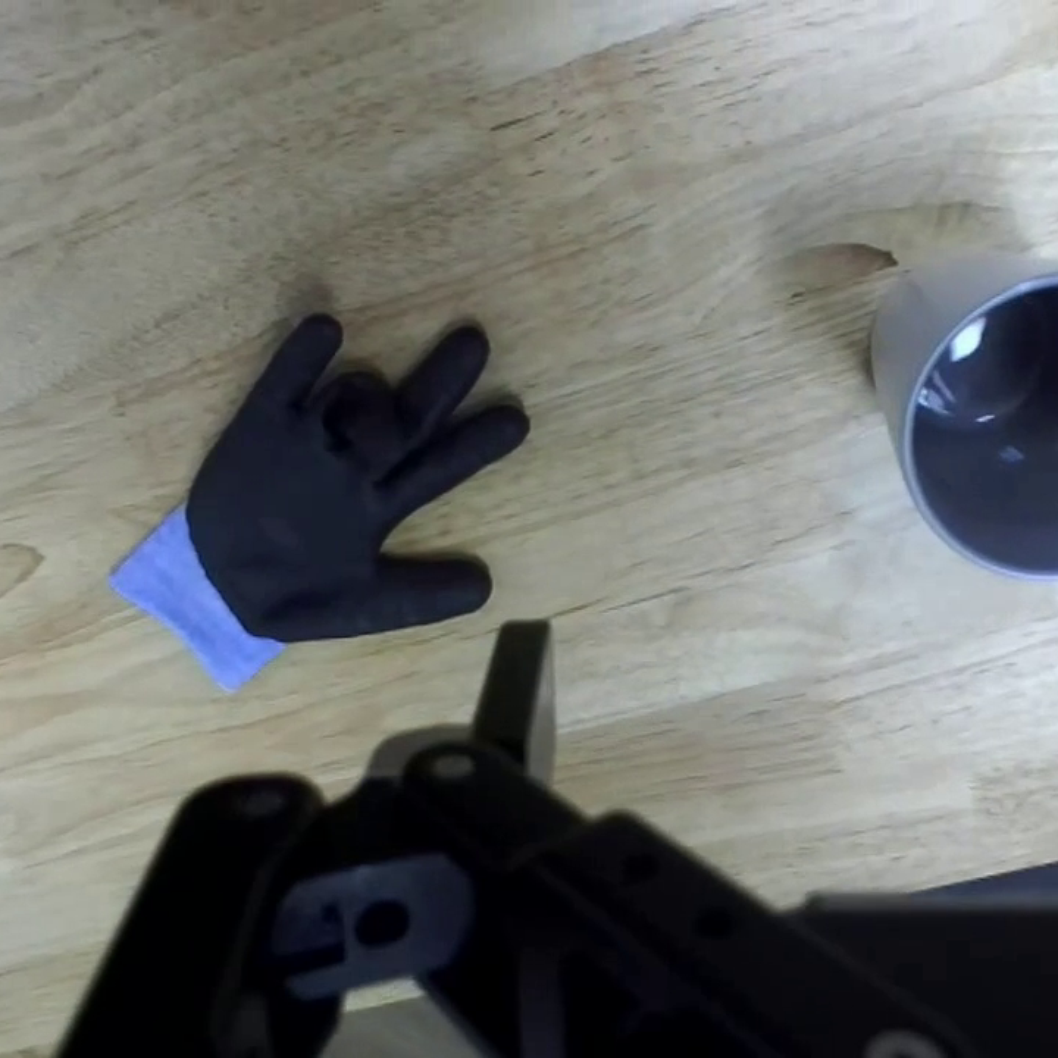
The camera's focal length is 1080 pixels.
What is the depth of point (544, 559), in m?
0.45
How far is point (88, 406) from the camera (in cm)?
43.6
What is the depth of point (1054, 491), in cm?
33.9
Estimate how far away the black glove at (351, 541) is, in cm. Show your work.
True size ~ 11.1 cm
Edge pixels: (345, 637), (364, 371)
Apparent size = sqrt((364 - 345)**2 + (637 - 371)**2) = 267 px
Distance from the camera = focal length * true size / apparent size = 1080 * 11.1 / 267 = 44.9 cm
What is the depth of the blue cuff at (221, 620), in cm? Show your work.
True size ~ 7.2 cm
Edge pixels: (142, 542), (265, 664)
Apparent size = sqrt((265 - 142)**2 + (664 - 542)**2) = 173 px
Distance from the camera = focal length * true size / apparent size = 1080 * 7.2 / 173 = 44.9 cm
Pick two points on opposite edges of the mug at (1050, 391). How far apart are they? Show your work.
True size ~ 8.6 cm
Edge pixels: (1047, 262), (1055, 578)
Apparent size = sqrt((1055 - 1047)**2 + (578 - 262)**2) = 316 px
